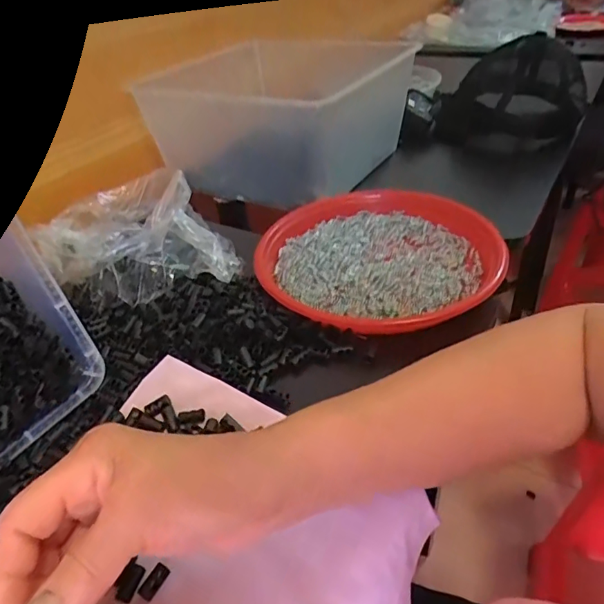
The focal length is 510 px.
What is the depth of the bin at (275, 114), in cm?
70.5
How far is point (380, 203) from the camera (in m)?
0.496
